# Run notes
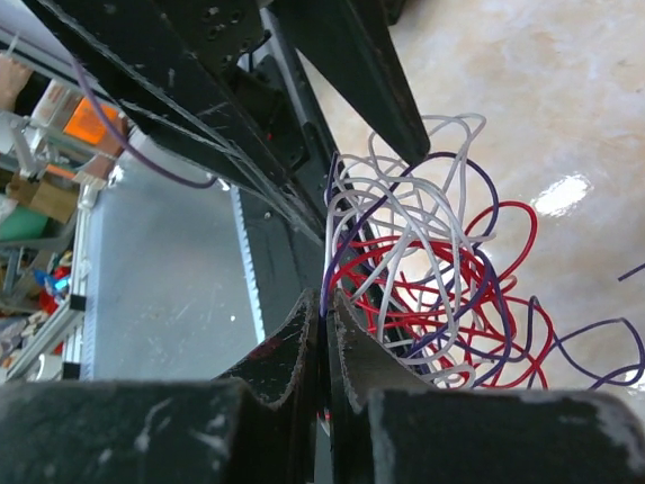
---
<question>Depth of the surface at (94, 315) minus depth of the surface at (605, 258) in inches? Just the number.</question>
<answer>18.4</answer>
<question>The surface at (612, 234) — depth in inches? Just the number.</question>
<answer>9.1</answer>
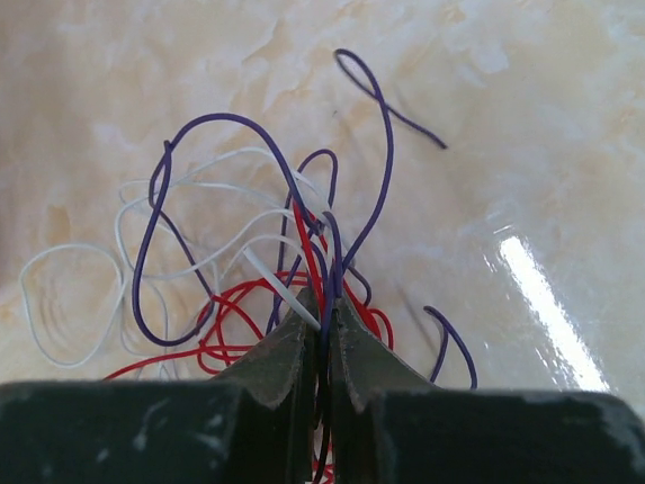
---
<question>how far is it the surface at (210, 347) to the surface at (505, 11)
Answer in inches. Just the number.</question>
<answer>7.7</answer>
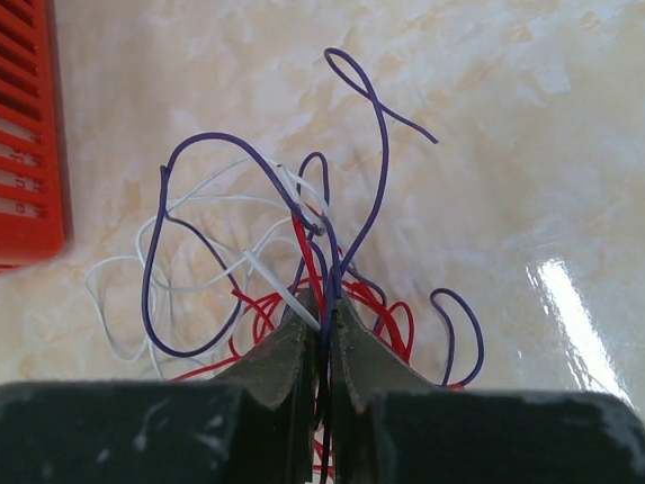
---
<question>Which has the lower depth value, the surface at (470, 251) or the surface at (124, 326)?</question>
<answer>surface at (470, 251)</answer>
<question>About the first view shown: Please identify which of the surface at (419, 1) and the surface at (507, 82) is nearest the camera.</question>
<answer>surface at (507, 82)</answer>
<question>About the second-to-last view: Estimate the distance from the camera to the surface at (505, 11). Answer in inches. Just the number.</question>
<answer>7.3</answer>
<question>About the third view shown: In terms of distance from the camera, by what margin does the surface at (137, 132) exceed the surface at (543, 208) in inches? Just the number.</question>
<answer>2.7</answer>
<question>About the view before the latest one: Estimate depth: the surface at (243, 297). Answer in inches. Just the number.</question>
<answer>7.8</answer>
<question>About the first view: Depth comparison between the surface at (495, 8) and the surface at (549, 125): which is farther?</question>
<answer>surface at (495, 8)</answer>
